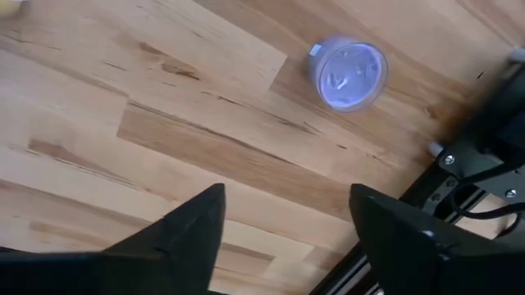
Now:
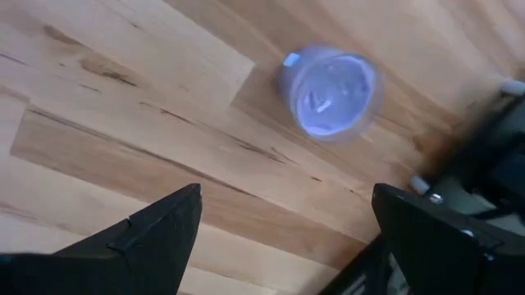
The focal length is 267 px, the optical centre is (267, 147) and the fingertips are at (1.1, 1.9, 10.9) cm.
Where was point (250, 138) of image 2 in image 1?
[286, 115]
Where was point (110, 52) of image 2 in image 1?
[181, 57]
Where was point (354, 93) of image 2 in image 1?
[366, 72]
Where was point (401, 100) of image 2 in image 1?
[413, 75]
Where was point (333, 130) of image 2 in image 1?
[351, 103]
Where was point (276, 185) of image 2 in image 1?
[308, 153]
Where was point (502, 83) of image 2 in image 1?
[509, 52]
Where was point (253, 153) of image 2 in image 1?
[289, 127]
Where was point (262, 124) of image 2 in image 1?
[295, 103]
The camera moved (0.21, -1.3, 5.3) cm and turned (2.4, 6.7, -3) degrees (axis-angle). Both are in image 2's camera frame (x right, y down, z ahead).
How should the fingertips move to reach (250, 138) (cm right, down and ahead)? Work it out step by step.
Match in image 1: (286, 115)
Lens distortion: small, but the point shifts too little to triangulate reliably
Estimated depth: about 20.2 cm
Right of the camera = (x - centre x) * depth / focal length = (250 - 267) * 20.2 / 267 = -1.3 cm
Down from the camera = (y - centre y) * depth / focal length = (138 - 147) * 20.2 / 267 = -0.7 cm
Offset = (right, down, depth) - fingertips = (-1.3, -0.7, 20.2) - (1.1, 1.9, 10.9) = (-2.4, -2.6, 9.3) cm
Between the fingers? no
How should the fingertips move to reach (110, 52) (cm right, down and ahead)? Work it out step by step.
Match in image 1: (181, 57)
Lens distortion: small
Corrected for the turn = (181, 57) rotated by (-2.4, -6.7, 3) degrees = (151, 60)
Disparity in x = 151 - 110 = 41 px
Pixels from centre = 151 - 267 = -116 px
Depth = (focal length * move right - pixels from centre * move ahead) / disparity = (267 * 0.21 - (-116) * 5.3) / 41 = (56.07 - (-614.8)) / 41 = 670.87 / 41 = 16.4 cm
Right of the camera: about -9.8 cm
Down from the camera: about -5.9 cm
Offset = (right, down, depth) - fingertips = (-9.8, -5.9, 16.4) - (1.1, 1.9, 10.9) = (-10.9, -7.8, 5.5) cm
Between the fingers? no
